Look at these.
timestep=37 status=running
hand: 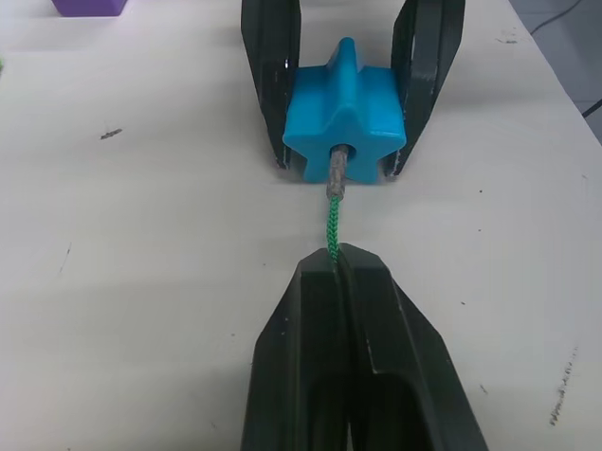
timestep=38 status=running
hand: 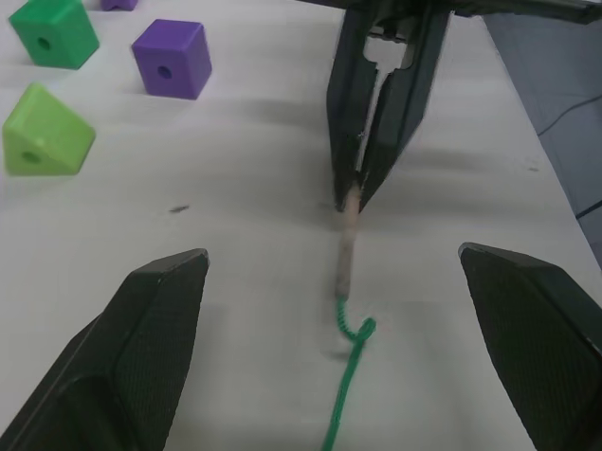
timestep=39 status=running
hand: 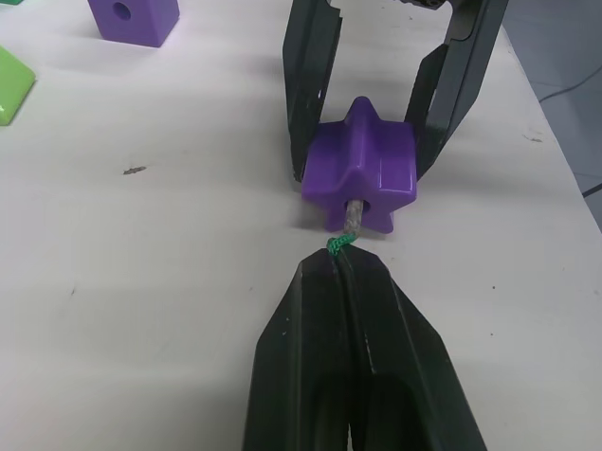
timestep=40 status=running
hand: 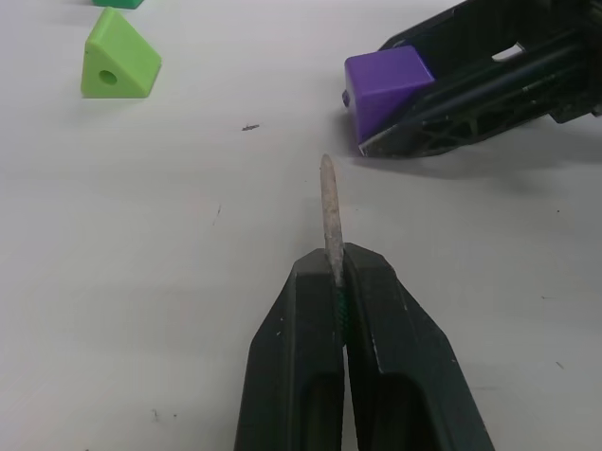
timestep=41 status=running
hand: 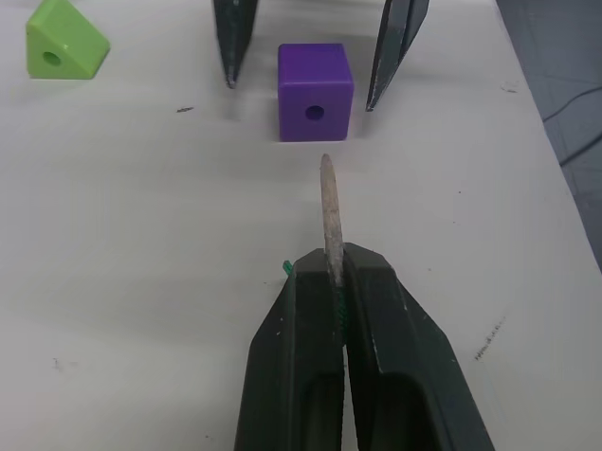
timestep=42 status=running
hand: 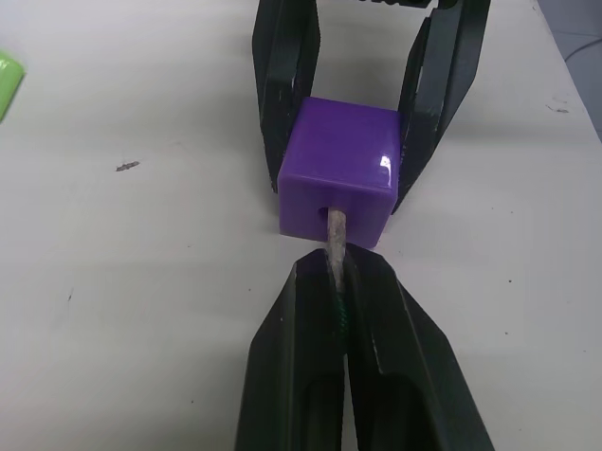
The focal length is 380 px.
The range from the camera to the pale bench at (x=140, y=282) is 10.3 centimetres.
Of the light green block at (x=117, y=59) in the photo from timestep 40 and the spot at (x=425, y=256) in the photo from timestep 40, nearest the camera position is the spot at (x=425, y=256) in the photo from timestep 40.
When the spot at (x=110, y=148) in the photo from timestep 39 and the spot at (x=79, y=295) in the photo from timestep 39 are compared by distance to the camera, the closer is the spot at (x=79, y=295) in the photo from timestep 39.
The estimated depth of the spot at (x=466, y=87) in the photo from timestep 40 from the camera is 12.1 centimetres.
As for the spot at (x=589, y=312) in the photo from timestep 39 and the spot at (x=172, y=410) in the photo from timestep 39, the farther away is the spot at (x=589, y=312) in the photo from timestep 39.
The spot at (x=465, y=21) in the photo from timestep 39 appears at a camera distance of 10.8 centimetres.
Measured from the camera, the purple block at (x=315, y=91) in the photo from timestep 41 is 13.9 centimetres away.
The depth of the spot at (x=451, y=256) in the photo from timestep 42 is 10.7 centimetres.
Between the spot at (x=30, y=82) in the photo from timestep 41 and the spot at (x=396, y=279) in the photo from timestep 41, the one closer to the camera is the spot at (x=396, y=279) in the photo from timestep 41.
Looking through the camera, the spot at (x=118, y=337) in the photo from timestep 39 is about 9.8 centimetres away.
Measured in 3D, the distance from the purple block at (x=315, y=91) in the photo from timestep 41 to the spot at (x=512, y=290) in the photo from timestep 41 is 9.8 centimetres.
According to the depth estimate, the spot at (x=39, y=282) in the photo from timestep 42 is 10.4 centimetres from the camera.
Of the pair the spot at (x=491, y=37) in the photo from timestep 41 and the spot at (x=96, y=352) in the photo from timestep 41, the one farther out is the spot at (x=491, y=37) in the photo from timestep 41.
